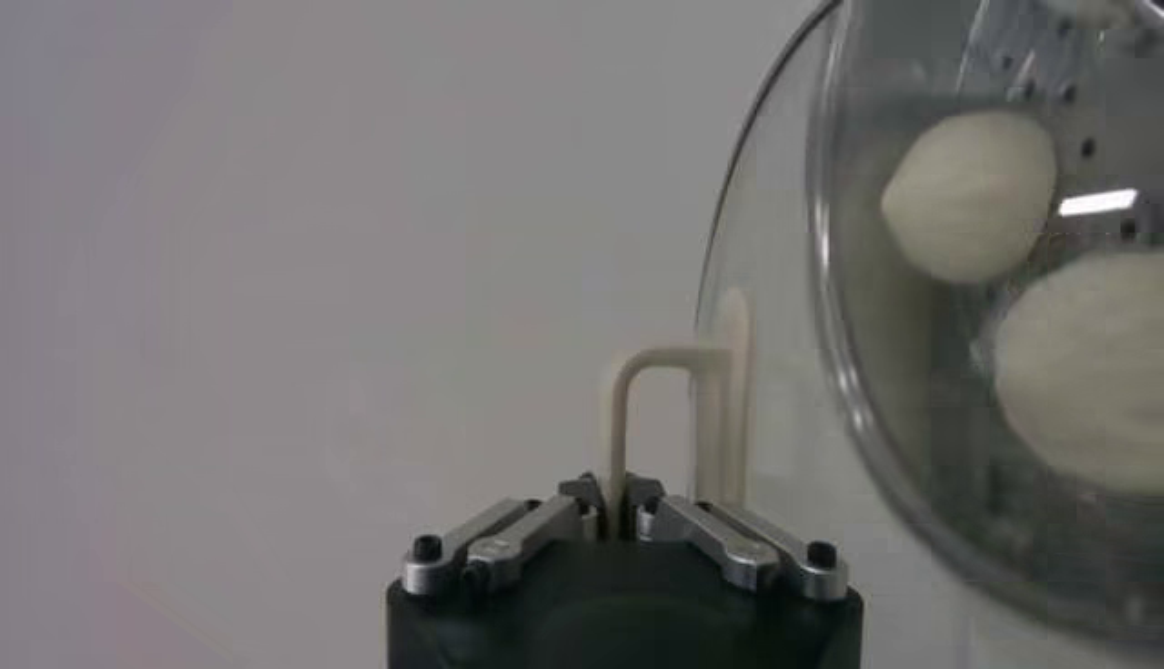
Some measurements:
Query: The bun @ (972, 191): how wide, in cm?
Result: 6.1cm.
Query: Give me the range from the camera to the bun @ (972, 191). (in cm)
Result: 24.5cm.
